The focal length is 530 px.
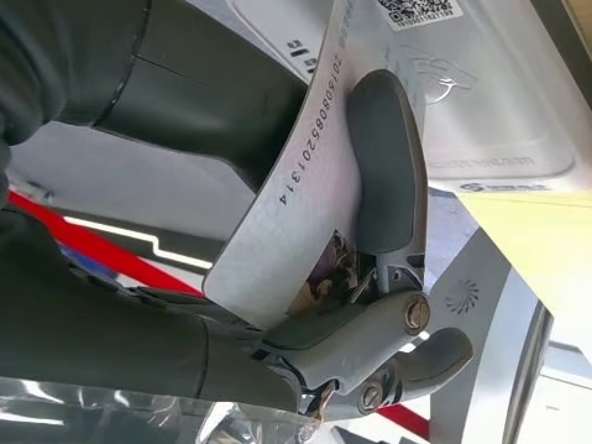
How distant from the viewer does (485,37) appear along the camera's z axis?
5.06 inches

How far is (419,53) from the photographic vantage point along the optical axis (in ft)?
0.471

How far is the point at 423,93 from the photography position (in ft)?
0.517

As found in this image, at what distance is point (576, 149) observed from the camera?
152 mm

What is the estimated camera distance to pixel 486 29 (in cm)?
12.6

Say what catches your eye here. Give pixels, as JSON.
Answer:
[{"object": "card", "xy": [289, 197]}, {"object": "reader", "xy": [436, 50]}]

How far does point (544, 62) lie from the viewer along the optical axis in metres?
0.132
